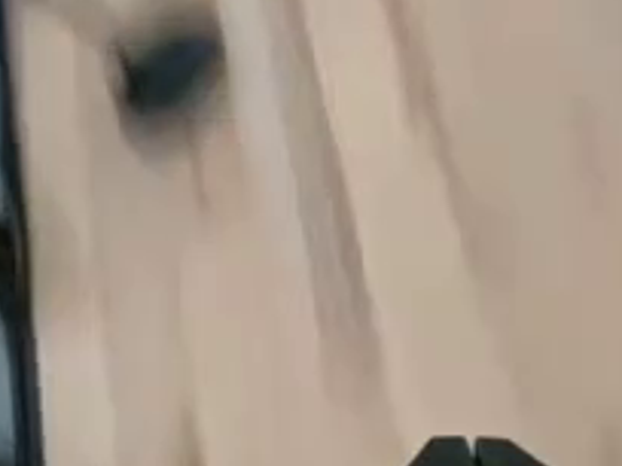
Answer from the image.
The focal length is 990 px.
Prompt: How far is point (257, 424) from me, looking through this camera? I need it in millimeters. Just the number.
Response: 407

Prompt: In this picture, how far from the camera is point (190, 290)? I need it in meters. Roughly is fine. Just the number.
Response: 0.45

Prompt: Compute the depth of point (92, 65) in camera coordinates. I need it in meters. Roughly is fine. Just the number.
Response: 0.55

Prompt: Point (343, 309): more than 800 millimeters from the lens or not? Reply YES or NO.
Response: NO.

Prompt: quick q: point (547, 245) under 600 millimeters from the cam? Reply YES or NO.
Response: YES.

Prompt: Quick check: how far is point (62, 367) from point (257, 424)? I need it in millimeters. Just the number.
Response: 129

